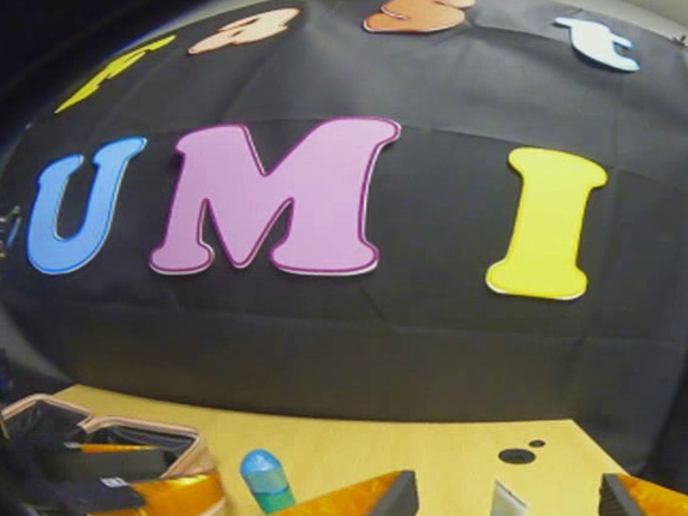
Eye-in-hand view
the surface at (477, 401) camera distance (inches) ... 21
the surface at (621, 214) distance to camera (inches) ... 18
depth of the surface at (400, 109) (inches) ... 20
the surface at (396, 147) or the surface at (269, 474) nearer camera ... surface at (269, 474)
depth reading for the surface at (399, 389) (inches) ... 21
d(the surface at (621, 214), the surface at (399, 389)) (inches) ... 19
